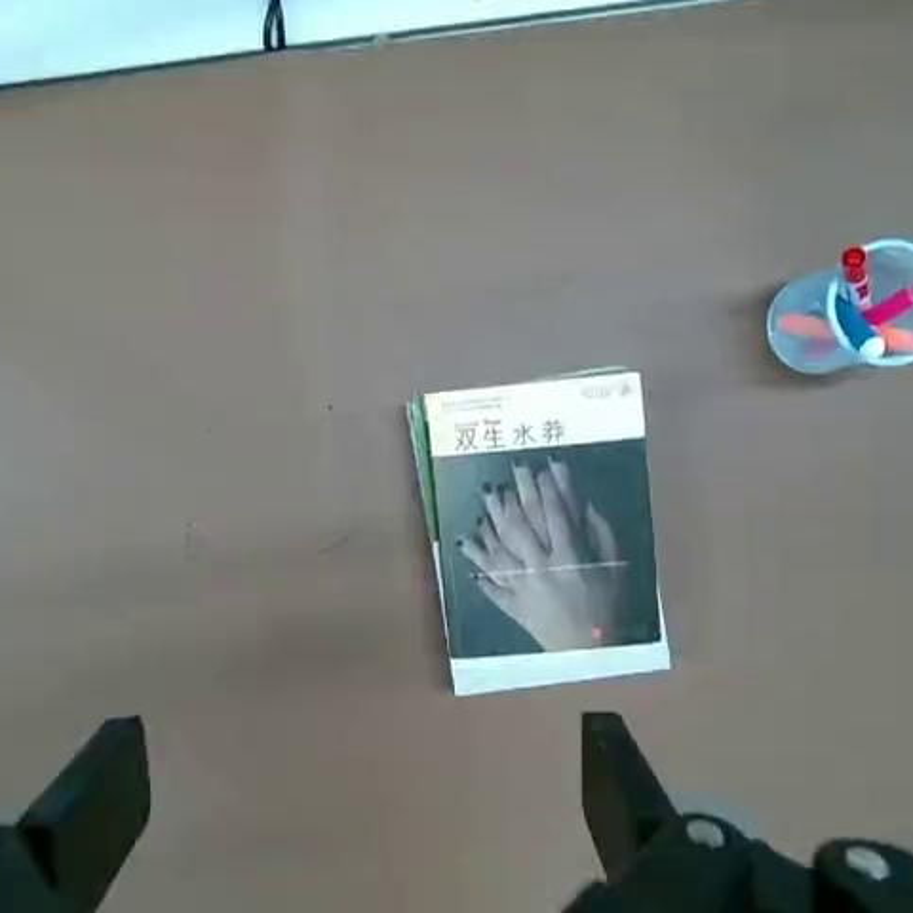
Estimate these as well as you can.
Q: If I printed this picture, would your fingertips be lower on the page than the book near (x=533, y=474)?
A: Yes.
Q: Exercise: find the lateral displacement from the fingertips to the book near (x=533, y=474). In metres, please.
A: About 0.101 m to the right.
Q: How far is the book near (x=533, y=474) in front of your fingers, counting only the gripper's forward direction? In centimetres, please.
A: Roughly 41.8 cm.
